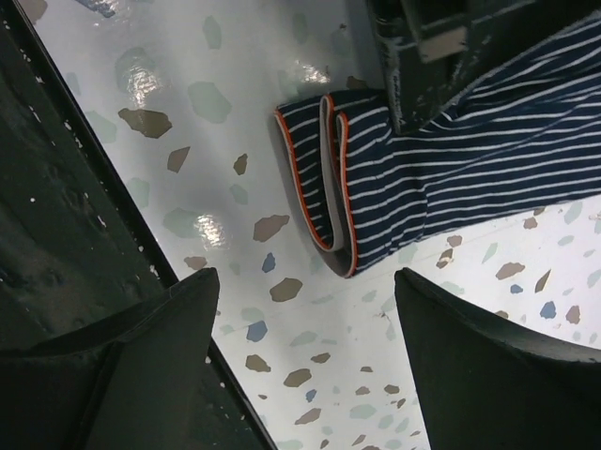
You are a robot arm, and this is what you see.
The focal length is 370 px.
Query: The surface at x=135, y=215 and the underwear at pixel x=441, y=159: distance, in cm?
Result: Around 14.7 centimetres, point to point.
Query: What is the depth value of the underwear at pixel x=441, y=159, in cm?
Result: 17.6 centimetres, roughly.
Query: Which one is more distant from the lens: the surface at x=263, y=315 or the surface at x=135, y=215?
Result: That would be the surface at x=263, y=315.
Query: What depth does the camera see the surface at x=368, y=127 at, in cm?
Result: The surface at x=368, y=127 sits about 14.8 centimetres away.
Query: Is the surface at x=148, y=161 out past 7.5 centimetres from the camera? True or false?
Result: True
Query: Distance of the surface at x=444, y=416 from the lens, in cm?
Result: Maybe 9.3 centimetres.
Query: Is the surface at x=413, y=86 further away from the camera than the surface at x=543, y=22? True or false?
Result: True
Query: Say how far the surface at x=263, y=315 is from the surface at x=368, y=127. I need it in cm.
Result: About 12.3 centimetres.
